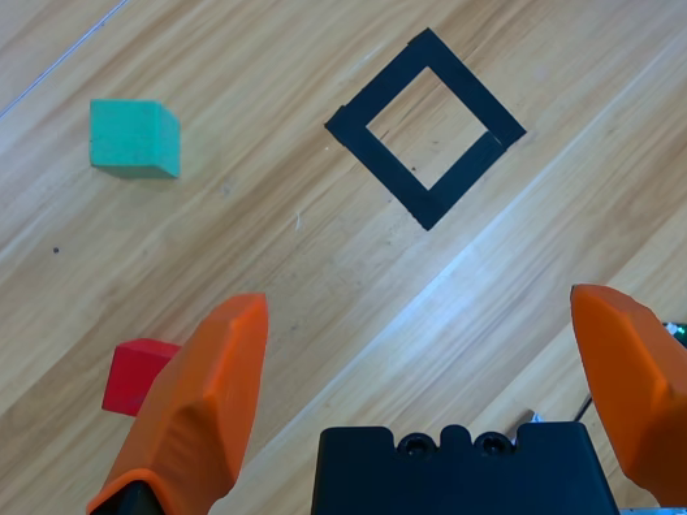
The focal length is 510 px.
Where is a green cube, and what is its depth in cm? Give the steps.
Position in the image: (134, 133)
Opposite edges: (90, 139), (178, 139)
Span in the image = 178 - 90 = 88 px
Real span ~ 5.2 cm
Distance = focal length * real span / span in the image = 510 * 5.2 / 88 = 30.1 cm
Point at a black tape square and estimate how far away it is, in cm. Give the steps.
Position in the image: (426, 51)
Opposite edges: (376, 76), (476, 178)
Span in the image = sqrt((476 - 376)**2 + (178 - 76)**2) = 143 px
Real span ~ 10.1 cm
Distance = focal length * real span / span in the image = 510 * 10.1 / 143 = 36.0 cm
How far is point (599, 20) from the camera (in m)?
0.37
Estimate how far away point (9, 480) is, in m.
0.34
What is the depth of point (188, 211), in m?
0.35
